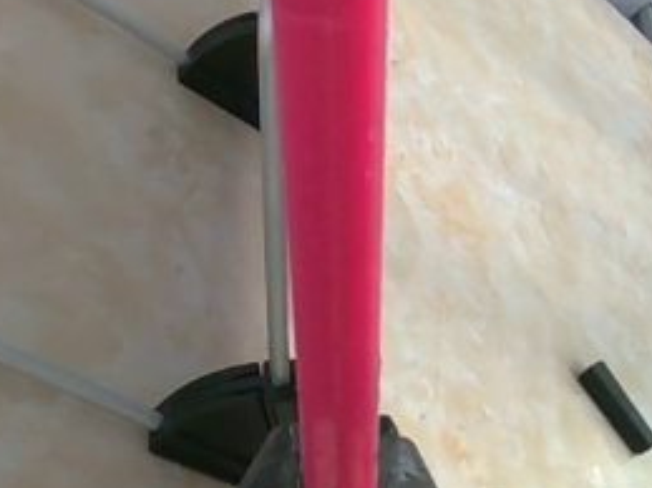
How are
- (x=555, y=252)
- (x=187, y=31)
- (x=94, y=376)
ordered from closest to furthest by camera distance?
(x=94, y=376) < (x=187, y=31) < (x=555, y=252)

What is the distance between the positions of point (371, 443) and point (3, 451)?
0.558ft

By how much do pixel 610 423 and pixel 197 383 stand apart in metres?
0.232

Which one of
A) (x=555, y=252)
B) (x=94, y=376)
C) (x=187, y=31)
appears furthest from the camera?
(x=555, y=252)

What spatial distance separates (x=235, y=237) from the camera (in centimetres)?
34.8

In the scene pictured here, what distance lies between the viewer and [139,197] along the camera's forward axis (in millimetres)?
329

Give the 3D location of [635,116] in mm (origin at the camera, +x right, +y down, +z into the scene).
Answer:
(198, -81, 702)

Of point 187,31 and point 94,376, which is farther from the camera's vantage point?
point 187,31

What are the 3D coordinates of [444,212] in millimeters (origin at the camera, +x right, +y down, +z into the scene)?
(49, -12, 453)

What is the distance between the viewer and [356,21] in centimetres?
6.6

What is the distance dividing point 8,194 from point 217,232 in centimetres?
7.2

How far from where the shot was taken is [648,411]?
0.475 meters

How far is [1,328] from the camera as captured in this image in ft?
0.872

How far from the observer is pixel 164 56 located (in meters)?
0.381

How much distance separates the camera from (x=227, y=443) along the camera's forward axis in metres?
0.276

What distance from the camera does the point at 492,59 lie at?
1.947 feet

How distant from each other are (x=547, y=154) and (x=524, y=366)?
0.173 meters

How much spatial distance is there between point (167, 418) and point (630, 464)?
0.236 meters

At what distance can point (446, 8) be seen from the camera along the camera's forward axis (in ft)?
1.934

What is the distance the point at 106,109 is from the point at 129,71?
2.4 centimetres

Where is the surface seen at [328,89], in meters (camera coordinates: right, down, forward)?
(0.000, -0.010, 0.069)

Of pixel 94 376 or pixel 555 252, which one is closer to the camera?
pixel 94 376

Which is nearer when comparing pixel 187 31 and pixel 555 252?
pixel 187 31
